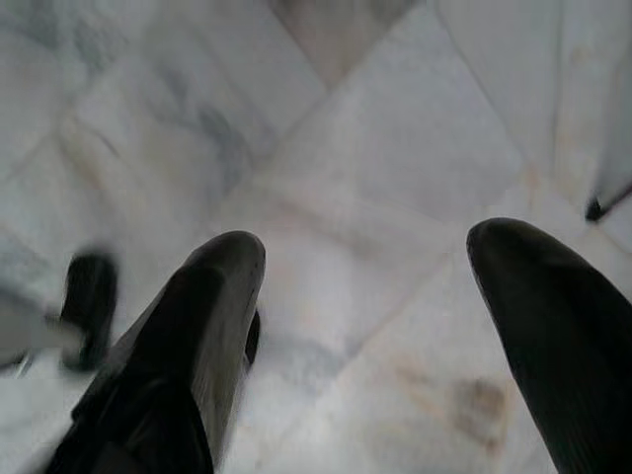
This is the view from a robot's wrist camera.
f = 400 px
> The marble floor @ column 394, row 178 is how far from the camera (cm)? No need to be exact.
roughly 61 cm
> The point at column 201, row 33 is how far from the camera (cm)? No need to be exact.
roughly 59 cm
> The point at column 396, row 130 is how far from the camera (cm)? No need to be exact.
roughly 61 cm
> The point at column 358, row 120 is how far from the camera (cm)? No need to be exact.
roughly 61 cm
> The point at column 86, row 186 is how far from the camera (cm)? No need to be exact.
roughly 59 cm
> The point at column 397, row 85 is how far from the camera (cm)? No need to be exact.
roughly 61 cm
